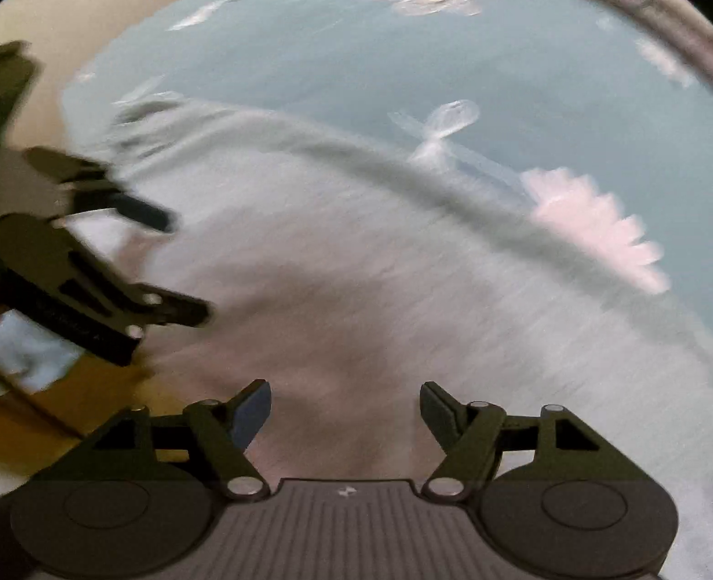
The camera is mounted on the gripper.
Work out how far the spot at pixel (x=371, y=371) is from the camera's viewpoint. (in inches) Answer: 7.1 in
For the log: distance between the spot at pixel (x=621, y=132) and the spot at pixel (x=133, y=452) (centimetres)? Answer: 41.4 cm
